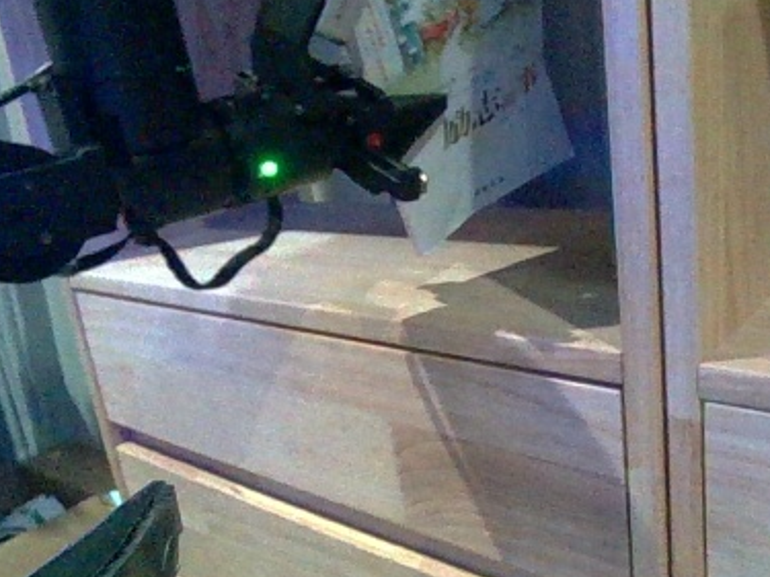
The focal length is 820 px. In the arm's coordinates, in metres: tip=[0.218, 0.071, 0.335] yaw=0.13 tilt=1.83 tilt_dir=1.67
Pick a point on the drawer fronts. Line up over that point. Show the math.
Drawer fronts: pixel (376, 421)
Going straight down, the gripper lands: below the image
Error right in the image ≈ -0.067 m
Error up in the image ≈ 0.412 m
Image right, in the arm's axes = (cos(yaw), sin(yaw)) = (cos(0.13), sin(0.13)) = (0.992, 0.130)
Image up, in the arm's axes = (-sin(yaw), cos(yaw)) = (-0.130, 0.992)
Move = error right × image right + error up × image up = -0.067 × (0.992, 0.130) + 0.412 × (-0.130, 0.992) = (-0.120, 0.400) m
Goal = tip + move = (0.218, 0.071) + (-0.120, 0.400) = (0.098, 0.471) m
Distance to move = √((-0.120)² + 0.400²) = 0.418 m
Lined up to begin with (within 0.02 m)? 0.418 ≥ 0.02, so no
